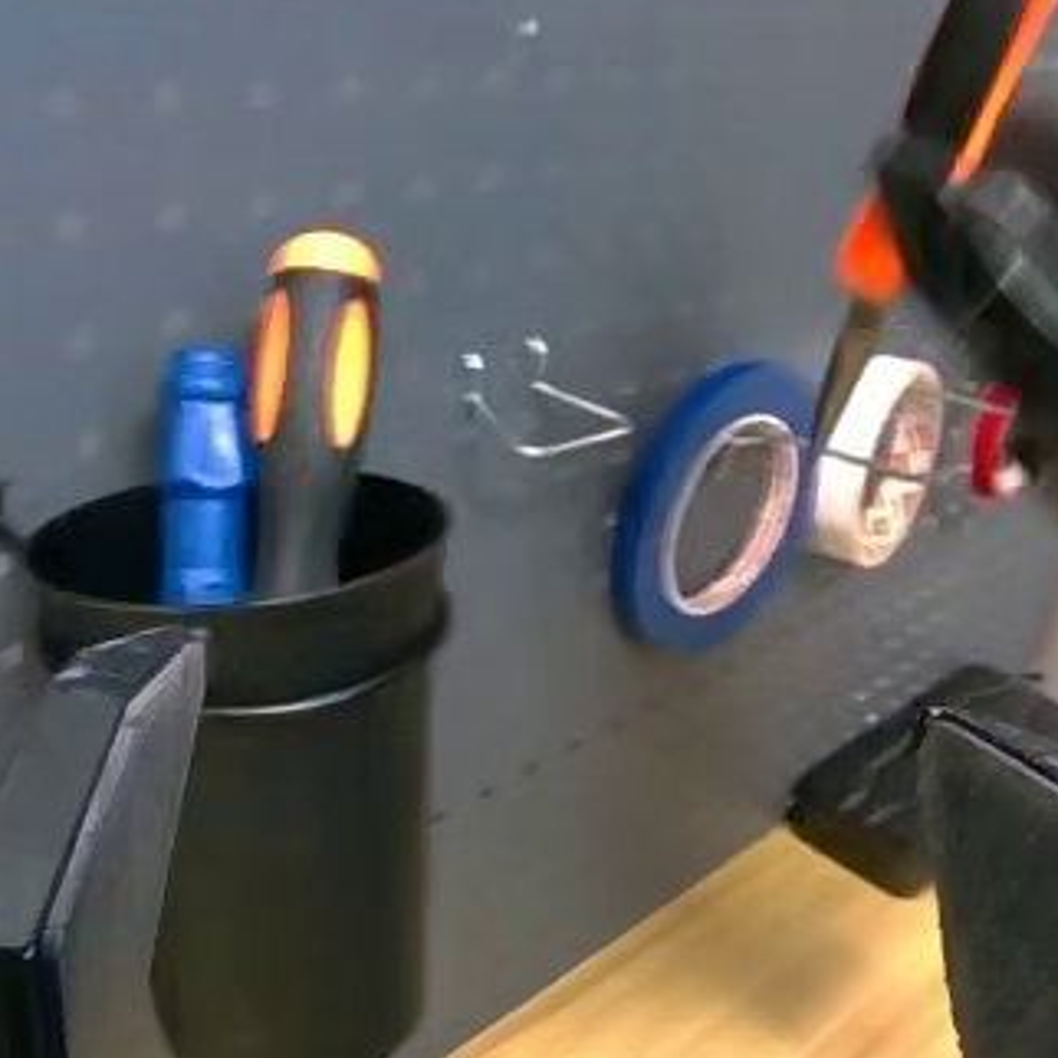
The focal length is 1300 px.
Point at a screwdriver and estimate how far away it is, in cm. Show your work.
Pixel: (317, 340)
Opposite edges: (252, 408), (370, 419)
Size in pixels = √((370 − 252)² + (419 − 408)²) = 119 px
True size ≈ 2.6 cm
Depth = focal length × true size / size in pixels = 1300 × 2.6 / 119 = 28.4 cm
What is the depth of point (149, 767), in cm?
10.4
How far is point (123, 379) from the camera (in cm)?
29.4
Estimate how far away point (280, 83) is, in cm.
29.7
